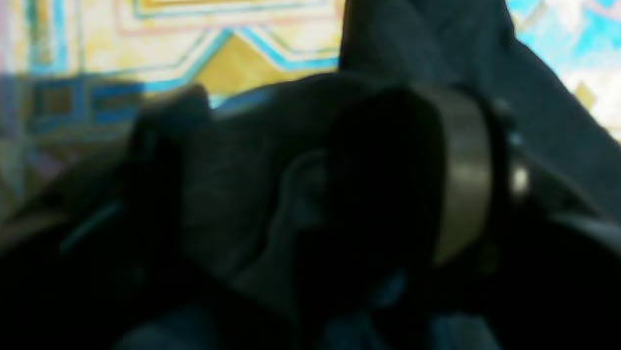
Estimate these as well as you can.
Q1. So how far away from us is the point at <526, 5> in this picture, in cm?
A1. The camera is 13.7 centimetres from the point at <526, 5>.

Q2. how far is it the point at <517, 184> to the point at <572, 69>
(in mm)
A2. About 75 millimetres, straight-line.

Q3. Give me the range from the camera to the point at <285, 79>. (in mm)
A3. 122 millimetres.

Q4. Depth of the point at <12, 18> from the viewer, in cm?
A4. Somewhere near 11.0 centimetres.

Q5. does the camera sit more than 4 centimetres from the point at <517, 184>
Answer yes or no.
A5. Yes

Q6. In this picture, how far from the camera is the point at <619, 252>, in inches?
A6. 2.7 inches.

